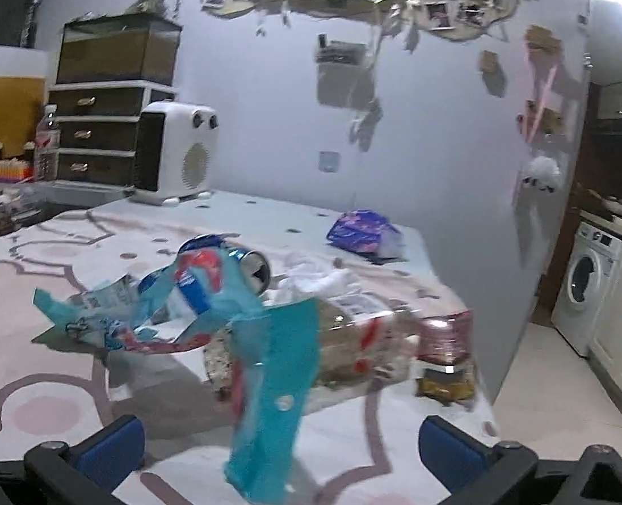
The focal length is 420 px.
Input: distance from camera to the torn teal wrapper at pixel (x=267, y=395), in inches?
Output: 8.6 in
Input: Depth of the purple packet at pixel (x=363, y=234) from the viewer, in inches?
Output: 29.7 in
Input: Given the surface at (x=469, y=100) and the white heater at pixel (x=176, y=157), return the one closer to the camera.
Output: the white heater at pixel (x=176, y=157)
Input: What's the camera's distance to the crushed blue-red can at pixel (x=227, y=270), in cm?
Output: 26.8 cm
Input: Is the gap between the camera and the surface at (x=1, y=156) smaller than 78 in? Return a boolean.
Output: true
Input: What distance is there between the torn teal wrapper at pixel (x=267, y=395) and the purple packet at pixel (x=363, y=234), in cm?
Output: 55.9 cm
